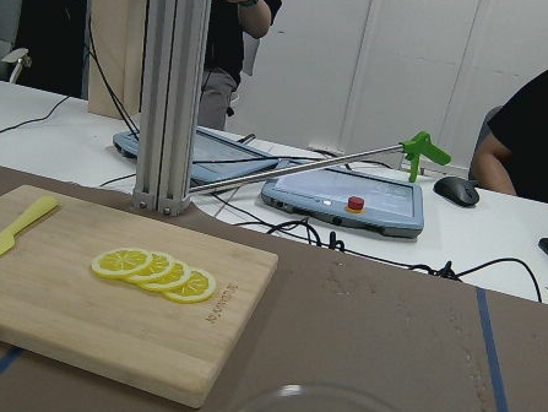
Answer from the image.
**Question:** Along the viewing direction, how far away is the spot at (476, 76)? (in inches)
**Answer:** About 94.9 in.

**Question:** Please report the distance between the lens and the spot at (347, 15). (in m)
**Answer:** About 2.422 m.

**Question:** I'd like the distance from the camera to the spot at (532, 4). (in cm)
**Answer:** About 226.7 cm.

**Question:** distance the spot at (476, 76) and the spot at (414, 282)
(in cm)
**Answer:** About 198.0 cm.

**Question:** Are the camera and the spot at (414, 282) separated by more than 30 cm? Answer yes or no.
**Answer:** Yes.

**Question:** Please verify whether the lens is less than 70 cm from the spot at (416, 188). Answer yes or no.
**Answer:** No.

